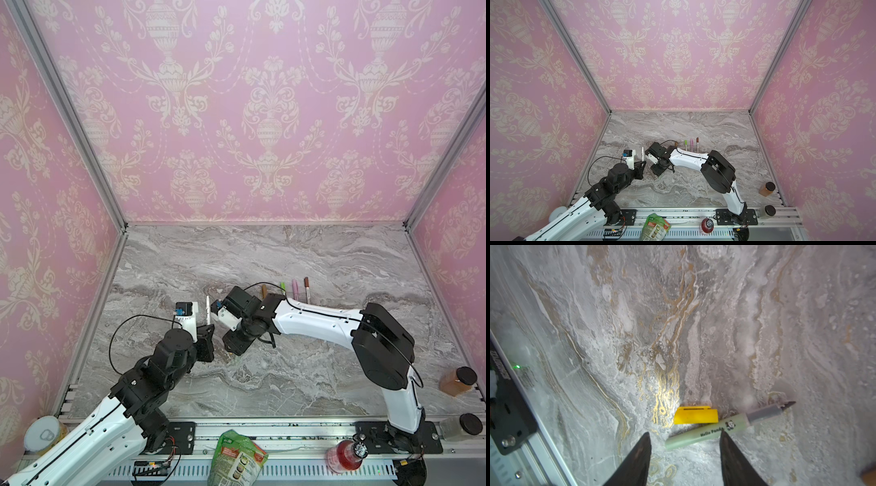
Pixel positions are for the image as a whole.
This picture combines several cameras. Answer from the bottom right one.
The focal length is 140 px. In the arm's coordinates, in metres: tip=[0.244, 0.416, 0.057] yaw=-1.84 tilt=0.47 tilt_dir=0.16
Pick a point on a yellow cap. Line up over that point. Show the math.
Yellow cap: at (695, 415)
Going straight down, the gripper lands at: (690, 419)
Error right in the image ≈ 0.005 m
Error up in the image ≈ 0.004 m
Image right, in the arm's axes = (cos(yaw), sin(yaw)) = (cos(-1.84), sin(-1.84)) = (-0.266, -0.964)
Image up, in the arm's axes = (-sin(yaw), cos(yaw)) = (0.964, -0.266)
Move = error right × image right + error up × image up = 0.005 × (-0.266, -0.964) + 0.004 × (0.964, -0.266) = (0.003, -0.006) m
Goal = tip + move = (0.244, 0.416) + (0.003, -0.006) = (0.247, 0.410) m
Distance to move = √(0.003² + (-0.006)²) = 0.007 m
Lined up before moving (within 0.02 m)? 0.007 < 0.02, so yes
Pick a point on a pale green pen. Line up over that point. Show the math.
Pale green pen: at (707, 432)
Going straight down, the gripper lands at: (690, 419)
Error right in the image ≈ 0.016 m
Error up in the image ≈ -0.010 m
Image right, in the arm's axes = (cos(yaw), sin(yaw)) = (cos(-1.84), sin(-1.84)) = (-0.266, -0.964)
Image up, in the arm's axes = (-sin(yaw), cos(yaw)) = (0.964, -0.266)
Move = error right × image right + error up × image up = 0.016 × (-0.266, -0.964) + (-0.010) × (0.964, -0.266) = (-0.014, -0.013) m
Goal = tip + move = (0.244, 0.416) + (-0.014, -0.013) = (0.230, 0.403) m
Distance to move = √((-0.014)² + (-0.013)²) = 0.019 m
Lined up before moving (within 0.02 m)? 0.019 < 0.02, so yes
